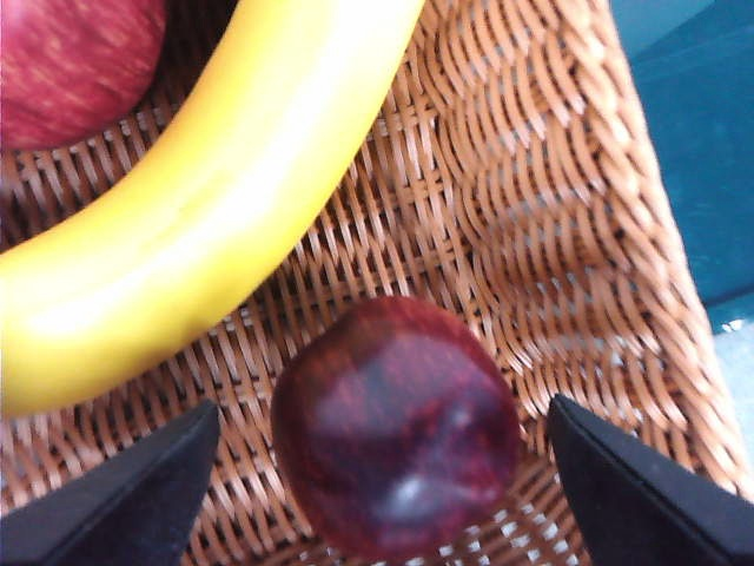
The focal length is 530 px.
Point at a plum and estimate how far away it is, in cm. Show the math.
Pixel: (394, 430)
Endpoints: (327, 330), (461, 531)
Apparent size = √((461 − 327)² + (531 − 330)²) = 242 px
Actual size ≈ 5.3 cm
Distance = focal length × actual size / apparent size = 530 × 5.3 / 242 = 11.6 cm
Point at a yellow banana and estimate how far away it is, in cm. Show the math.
Pixel: (202, 223)
Endpoints: (152, 147), (277, 266)
Apparent size = √((277 − 152)² + (266 − 147)²) = 173 px
Actual size ≈ 4.2 cm
Distance = focal length × actual size / apparent size = 530 × 4.2 / 173 = 12.9 cm
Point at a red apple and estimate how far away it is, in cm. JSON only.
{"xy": [70, 65], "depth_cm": 11.4}
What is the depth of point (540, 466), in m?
0.17
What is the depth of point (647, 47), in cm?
19.3
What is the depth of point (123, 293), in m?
0.12
